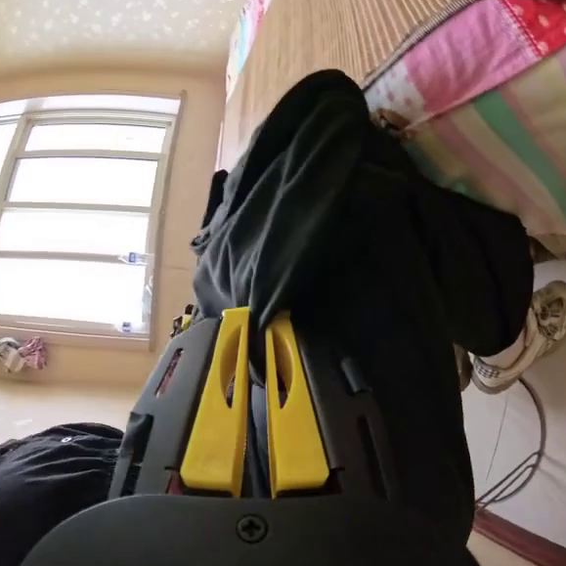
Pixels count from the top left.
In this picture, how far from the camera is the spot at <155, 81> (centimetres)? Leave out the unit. 186.0
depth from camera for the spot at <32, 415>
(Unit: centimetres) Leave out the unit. 90.2
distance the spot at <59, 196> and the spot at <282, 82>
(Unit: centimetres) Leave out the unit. 214.5
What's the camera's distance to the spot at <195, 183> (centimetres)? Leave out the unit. 188.4
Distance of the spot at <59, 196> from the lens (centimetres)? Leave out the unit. 170.3
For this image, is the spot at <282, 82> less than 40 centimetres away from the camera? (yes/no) no
